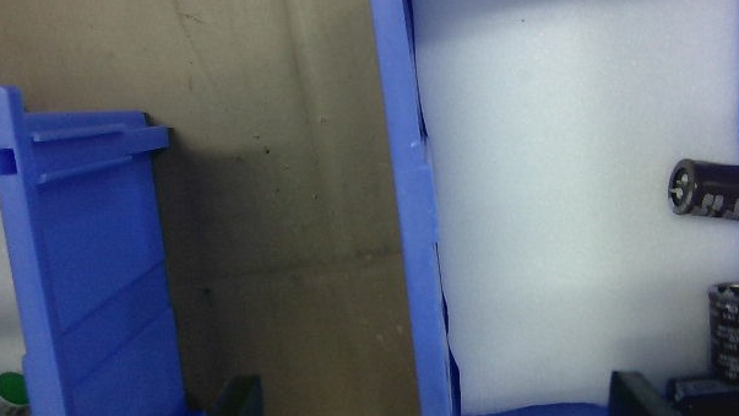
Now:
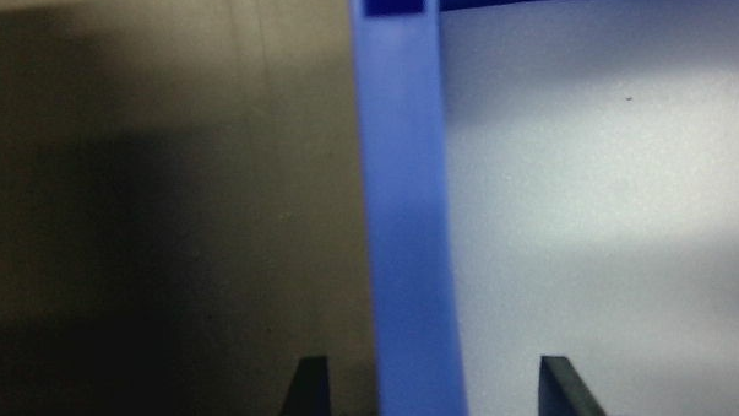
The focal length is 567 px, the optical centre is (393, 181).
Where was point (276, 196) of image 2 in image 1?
[316, 106]
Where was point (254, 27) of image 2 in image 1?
out of view
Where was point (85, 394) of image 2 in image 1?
[197, 250]
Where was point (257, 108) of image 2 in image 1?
[301, 50]
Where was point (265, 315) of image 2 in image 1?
[313, 186]
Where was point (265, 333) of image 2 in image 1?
[313, 198]
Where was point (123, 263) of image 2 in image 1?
[219, 158]
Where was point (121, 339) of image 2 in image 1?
[220, 210]
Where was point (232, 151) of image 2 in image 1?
[286, 79]
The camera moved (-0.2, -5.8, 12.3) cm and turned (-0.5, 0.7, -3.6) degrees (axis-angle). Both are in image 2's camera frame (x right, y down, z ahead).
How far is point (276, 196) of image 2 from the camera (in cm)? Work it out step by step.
Match in image 1: (316, 106)
Lens distortion: small
Corrected for the turn = (316, 106) rotated by (0.5, -0.7, 3.6) degrees = (314, 96)
Disparity in y = 96 - 196 = -100 px
Pixels from centre = 96 - 181 = -85 px
Depth = (focal length · move down - pixels from centre · move ahead) / disparity = (567 · (-5.8) - (-85) · 12.3) / (-100) = (-3288.6 - (-1045.5)) / (-100) = -2243.1 / (-100) = 22.4 cm
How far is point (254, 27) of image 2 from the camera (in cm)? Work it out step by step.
Match in image 1: out of view, so can't triangulate
Estimated depth ≈ 20.9 cm
